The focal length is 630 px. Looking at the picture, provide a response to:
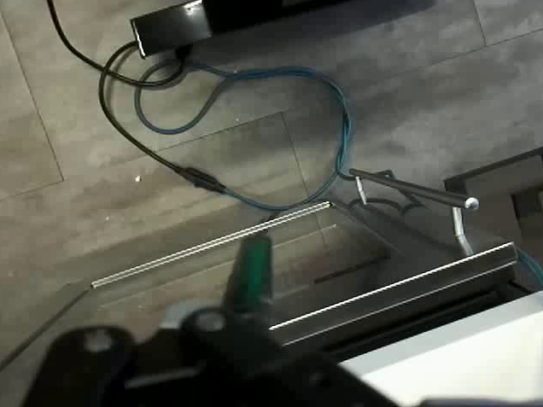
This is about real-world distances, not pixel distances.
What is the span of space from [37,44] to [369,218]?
0.788 meters

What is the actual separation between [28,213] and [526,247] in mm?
1009

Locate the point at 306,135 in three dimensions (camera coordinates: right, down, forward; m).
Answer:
(0.074, -0.144, 1.312)

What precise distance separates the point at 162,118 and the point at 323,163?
34.3 cm

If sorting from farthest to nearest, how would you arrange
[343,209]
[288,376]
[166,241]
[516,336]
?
[166,241] > [343,209] > [516,336] > [288,376]

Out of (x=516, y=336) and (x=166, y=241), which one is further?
(x=166, y=241)

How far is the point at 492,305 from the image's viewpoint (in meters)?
0.499

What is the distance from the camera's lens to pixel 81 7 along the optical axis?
125.9 centimetres

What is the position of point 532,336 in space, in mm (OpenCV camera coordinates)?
(196, 100, 458)

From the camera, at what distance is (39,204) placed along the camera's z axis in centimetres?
132.0

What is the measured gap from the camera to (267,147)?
1.312 meters

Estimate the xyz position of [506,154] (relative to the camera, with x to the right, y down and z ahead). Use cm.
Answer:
(51.4, -10.7, 133.2)

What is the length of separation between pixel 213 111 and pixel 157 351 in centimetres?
120.6

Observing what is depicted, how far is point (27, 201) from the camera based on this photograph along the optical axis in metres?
1.319

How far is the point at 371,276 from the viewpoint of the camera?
1.804ft

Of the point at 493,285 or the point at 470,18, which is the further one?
the point at 470,18

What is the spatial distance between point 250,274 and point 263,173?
118.4 cm

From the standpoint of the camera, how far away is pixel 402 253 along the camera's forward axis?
1.976 feet

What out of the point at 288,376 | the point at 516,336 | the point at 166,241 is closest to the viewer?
the point at 288,376

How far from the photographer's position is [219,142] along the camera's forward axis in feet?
4.290

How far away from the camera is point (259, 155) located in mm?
1314

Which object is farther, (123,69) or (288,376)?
(123,69)

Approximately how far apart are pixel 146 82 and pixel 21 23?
0.260m
